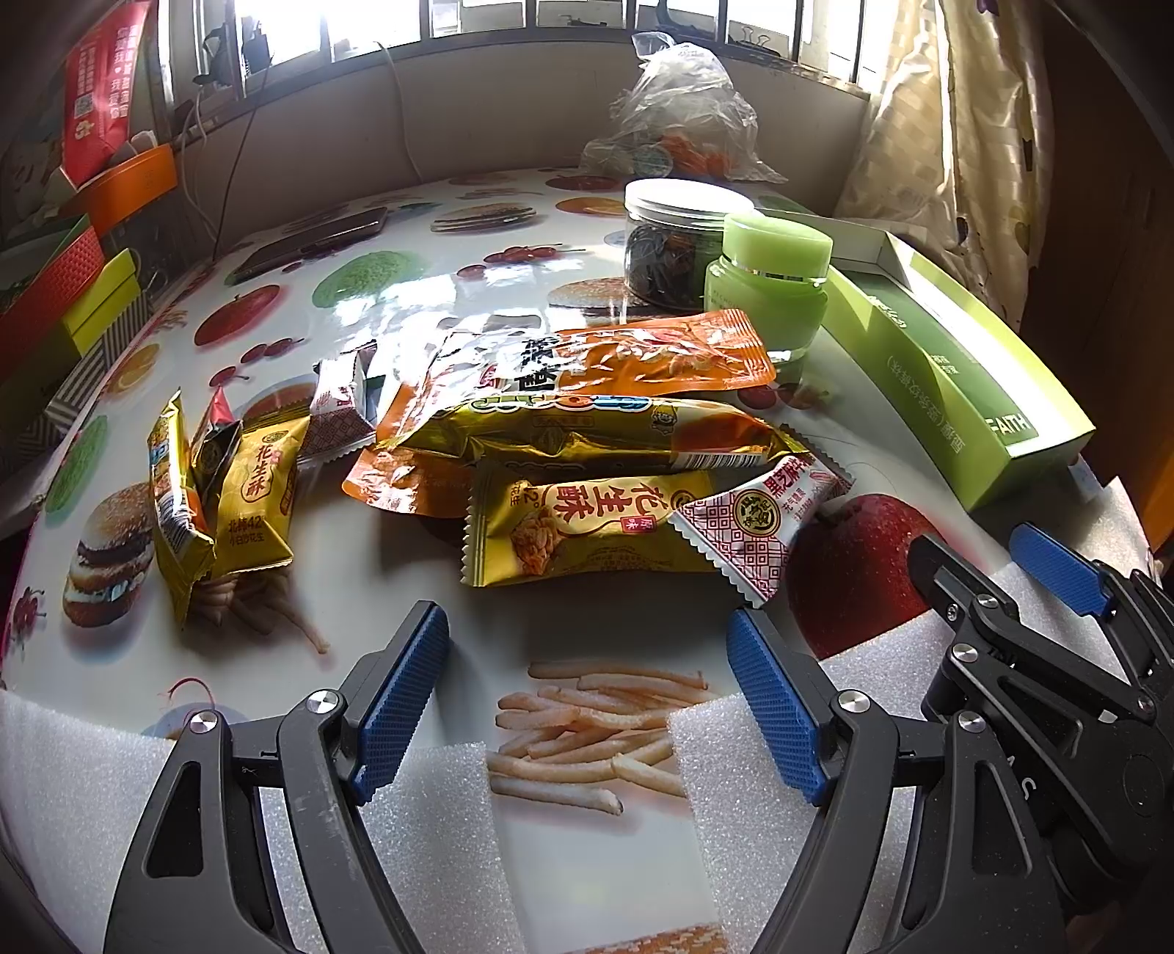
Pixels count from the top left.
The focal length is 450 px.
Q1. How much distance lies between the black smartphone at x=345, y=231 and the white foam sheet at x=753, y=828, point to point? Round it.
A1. 49 cm.

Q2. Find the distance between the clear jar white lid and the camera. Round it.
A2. 19 cm.

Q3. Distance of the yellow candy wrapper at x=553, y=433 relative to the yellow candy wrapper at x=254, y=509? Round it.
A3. 10 cm.

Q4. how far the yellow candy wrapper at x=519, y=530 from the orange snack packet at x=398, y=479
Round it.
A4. 5 cm.

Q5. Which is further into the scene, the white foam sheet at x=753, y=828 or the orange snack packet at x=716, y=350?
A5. The orange snack packet.

